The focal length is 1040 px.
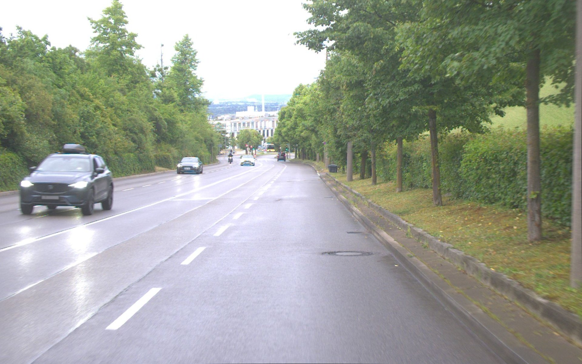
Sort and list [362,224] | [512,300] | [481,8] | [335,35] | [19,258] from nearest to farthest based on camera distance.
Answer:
[512,300] → [481,8] → [19,258] → [335,35] → [362,224]

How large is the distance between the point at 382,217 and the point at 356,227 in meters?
1.03

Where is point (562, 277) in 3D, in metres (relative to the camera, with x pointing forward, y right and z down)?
(10.30, 2.71, 0.98)

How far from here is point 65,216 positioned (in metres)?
27.7

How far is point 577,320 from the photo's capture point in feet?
26.6

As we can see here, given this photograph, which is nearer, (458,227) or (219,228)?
(458,227)

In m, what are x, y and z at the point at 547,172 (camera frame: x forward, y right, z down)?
(13.59, 3.39, -0.08)

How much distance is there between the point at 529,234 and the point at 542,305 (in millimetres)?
6139

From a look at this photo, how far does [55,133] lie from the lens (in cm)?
5119

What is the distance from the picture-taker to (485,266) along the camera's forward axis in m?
12.3

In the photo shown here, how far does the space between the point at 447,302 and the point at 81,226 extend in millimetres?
13783

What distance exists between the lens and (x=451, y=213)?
20940mm

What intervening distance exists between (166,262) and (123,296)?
394 cm

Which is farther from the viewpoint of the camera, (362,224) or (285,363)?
(362,224)

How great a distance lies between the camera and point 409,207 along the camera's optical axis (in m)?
25.7

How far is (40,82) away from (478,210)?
111 ft

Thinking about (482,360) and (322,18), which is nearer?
(482,360)

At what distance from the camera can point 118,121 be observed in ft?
221

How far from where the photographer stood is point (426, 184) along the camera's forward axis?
105ft

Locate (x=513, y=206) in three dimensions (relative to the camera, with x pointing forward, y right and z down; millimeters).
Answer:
(19030, 4105, 518)

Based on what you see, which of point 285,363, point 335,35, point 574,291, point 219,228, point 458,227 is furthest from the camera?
point 219,228

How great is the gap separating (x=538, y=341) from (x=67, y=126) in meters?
47.6

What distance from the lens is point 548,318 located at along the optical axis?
29.0 feet
